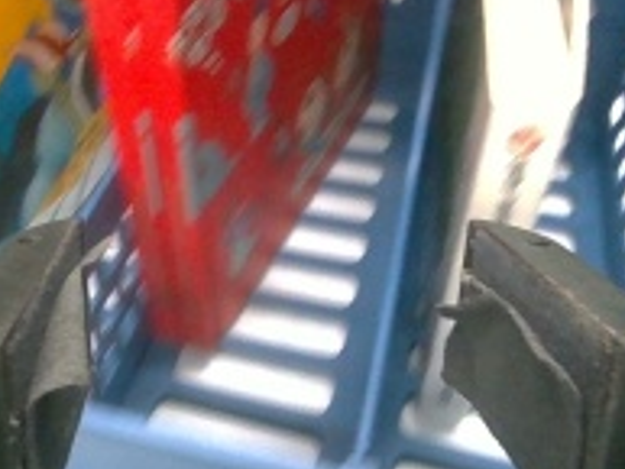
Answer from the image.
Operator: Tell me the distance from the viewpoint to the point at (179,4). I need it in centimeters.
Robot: About 15.8 centimeters.
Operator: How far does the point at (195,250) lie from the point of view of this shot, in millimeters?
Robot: It's roughly 214 millimeters from the lens.
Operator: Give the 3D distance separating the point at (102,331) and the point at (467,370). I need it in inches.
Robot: Close to 5.7 inches.
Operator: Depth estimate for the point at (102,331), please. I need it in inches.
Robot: Its depth is about 8.6 inches.
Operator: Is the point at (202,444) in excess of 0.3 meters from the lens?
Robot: no
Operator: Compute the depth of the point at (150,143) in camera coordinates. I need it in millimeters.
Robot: About 186 millimeters.
